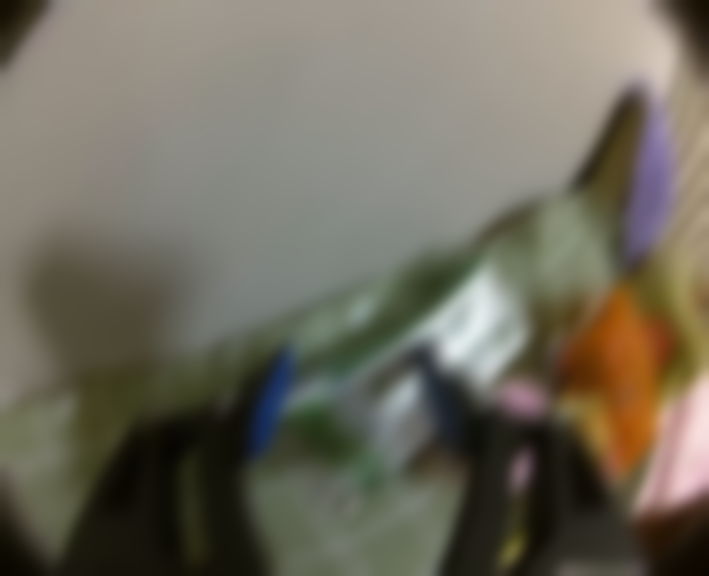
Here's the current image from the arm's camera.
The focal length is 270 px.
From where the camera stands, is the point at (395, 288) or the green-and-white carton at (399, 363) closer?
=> It's the green-and-white carton at (399, 363).
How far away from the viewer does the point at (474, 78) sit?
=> Maybe 3.9 in.
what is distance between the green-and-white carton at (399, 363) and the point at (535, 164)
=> Just about 8.5 in.
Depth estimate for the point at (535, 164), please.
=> I'd say 7.4 in.
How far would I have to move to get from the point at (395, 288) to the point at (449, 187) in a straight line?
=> Somewhere around 3.1 in.
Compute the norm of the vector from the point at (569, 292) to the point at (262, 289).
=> Looks like 10.4 in.
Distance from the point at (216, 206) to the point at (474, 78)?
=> Just about 5.5 in.
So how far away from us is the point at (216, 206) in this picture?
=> The point at (216, 206) sits about 4.0 in away.
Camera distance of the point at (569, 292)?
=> It's roughly 8.0 in from the lens.
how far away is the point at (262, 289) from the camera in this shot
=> Its depth is about 6.2 in.
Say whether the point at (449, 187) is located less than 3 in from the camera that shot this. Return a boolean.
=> False
